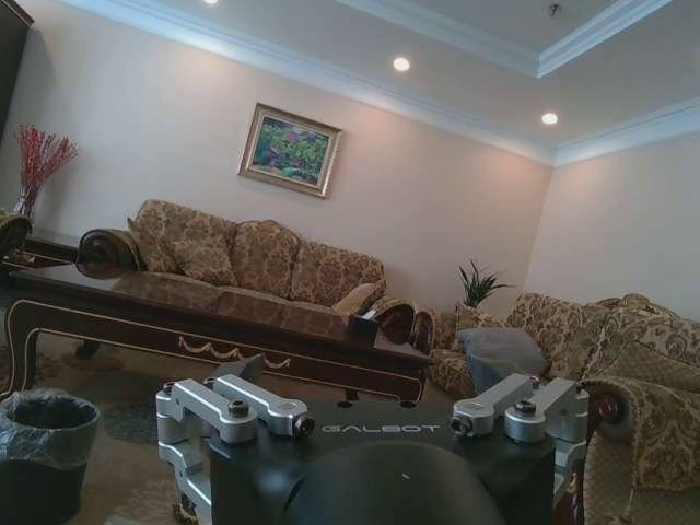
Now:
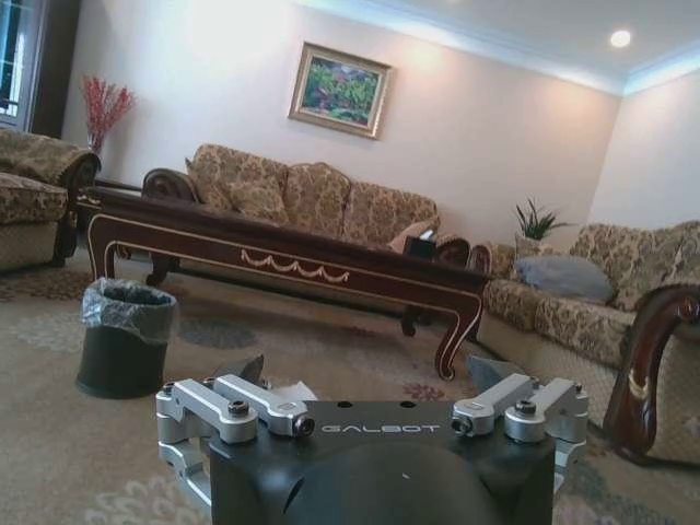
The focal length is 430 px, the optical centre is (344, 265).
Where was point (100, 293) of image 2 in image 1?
[10, 416]
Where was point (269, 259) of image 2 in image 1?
[208, 346]
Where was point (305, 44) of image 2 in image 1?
[258, 104]
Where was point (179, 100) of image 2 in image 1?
[125, 152]
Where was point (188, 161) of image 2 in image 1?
[130, 220]
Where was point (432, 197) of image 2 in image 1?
[379, 258]
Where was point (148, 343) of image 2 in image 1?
[63, 470]
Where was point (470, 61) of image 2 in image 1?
[416, 128]
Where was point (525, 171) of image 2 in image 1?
[467, 232]
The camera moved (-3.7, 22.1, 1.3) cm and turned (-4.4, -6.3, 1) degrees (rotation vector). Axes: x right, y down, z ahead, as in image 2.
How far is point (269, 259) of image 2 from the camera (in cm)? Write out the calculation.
Same point in image 1: (208, 346)
Lens distortion: small
Without the rotation = (208, 346) rotated by (4.4, 6.3, -1) degrees = (261, 312)
Disparity in y = 312 − 259 = 53 px
Pixels from centre = 312 − 265 = 47 px
Depth = (focal length × move down − pixels from centre × move ahead) / disparity = (430 × 22.1 − 47 × 1.3) / 53 = (9503 − 61.1) / 53 = 9441.9 / 53 = 178.1 cm
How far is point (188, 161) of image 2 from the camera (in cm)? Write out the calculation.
Same point in image 1: (130, 220)
Lens distortion: small
Without the rotation = (130, 220) rotated by (4.4, 6.3, -1) degrees = (183, 192)
Disparity in y = 192 − 161 = 31 px
Pixels from centre = 192 − 265 = -73 px
Depth = (focal length × move down − pixels from centre × move ahead) / disparity = (430 × 22.1 − (-73) × 1.3) / 31 = (9503 − (-94.9)) / 31 = 9597.9 / 31 = 309.6 cm
